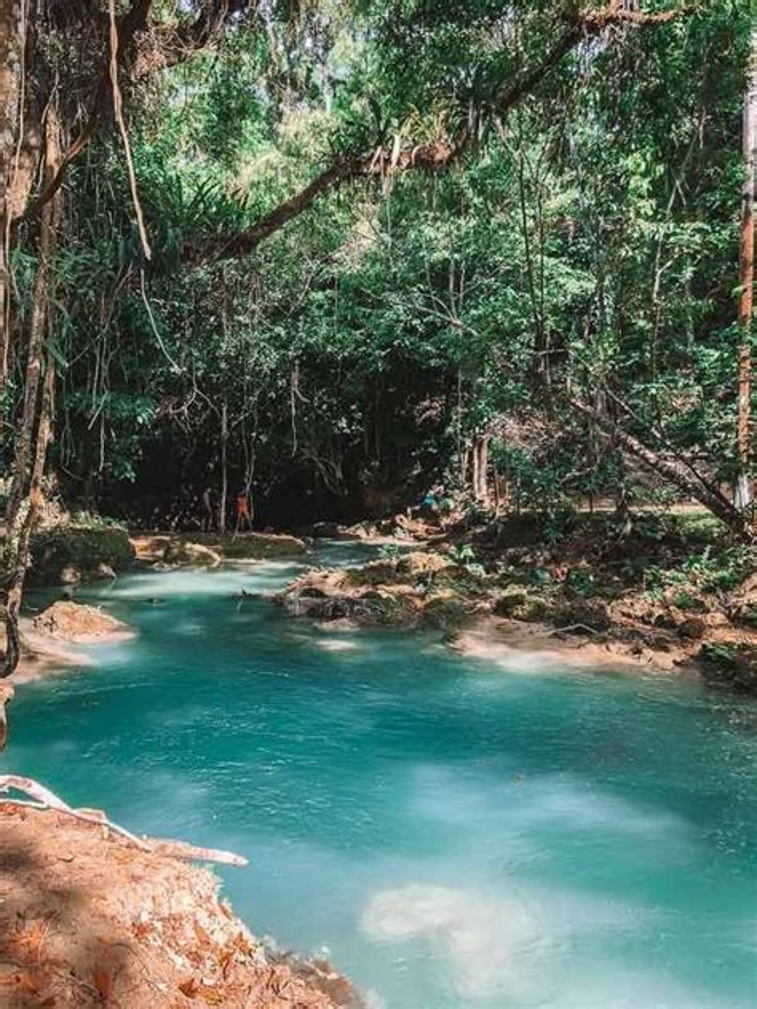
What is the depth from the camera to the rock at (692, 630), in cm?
722.9
